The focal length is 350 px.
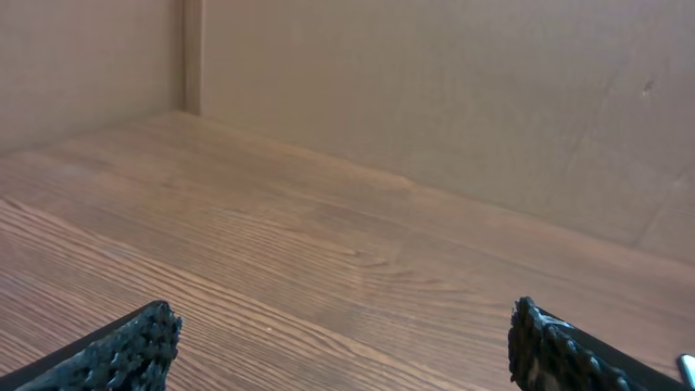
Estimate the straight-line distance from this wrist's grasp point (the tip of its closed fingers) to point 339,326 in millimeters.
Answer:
235

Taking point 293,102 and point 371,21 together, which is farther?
point 293,102

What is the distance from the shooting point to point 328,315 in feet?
1.063

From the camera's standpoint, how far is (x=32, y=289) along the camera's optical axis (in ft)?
0.957

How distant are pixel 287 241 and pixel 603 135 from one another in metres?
0.481

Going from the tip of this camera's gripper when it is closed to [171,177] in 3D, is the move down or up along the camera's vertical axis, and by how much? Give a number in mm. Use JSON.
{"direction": "up", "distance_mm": 59}

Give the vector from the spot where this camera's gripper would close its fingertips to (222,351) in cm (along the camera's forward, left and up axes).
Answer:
(17.8, 9.8, -8.7)

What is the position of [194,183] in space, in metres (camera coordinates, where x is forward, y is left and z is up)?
(0.486, 0.212, 0.018)

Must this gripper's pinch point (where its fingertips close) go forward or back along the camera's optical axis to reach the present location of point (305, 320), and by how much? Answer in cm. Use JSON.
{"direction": "forward", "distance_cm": 21.8}

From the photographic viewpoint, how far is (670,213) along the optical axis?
528 millimetres

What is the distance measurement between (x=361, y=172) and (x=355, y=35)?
223 millimetres

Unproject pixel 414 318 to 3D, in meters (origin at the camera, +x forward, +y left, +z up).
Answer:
(0.339, -0.063, -0.118)

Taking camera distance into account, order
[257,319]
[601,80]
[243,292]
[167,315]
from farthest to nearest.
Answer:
[601,80] → [243,292] → [257,319] → [167,315]

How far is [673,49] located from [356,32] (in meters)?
0.430

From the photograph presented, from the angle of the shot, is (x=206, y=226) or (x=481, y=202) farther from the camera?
(x=481, y=202)

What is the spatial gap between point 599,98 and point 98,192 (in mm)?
682

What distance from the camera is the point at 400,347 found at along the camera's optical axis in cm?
30.6

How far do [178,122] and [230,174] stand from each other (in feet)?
0.764

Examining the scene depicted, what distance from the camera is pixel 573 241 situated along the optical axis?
1.752 ft

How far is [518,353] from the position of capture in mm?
95

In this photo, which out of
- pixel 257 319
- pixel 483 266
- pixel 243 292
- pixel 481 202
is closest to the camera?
pixel 257 319

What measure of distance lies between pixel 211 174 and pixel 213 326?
279 millimetres

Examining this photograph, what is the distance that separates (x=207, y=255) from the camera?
0.364 metres

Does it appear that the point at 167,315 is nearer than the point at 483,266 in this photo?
Yes

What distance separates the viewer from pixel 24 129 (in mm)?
491

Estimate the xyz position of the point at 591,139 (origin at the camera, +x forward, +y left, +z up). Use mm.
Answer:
(523, -363, 85)

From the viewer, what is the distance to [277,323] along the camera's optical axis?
30.5 centimetres
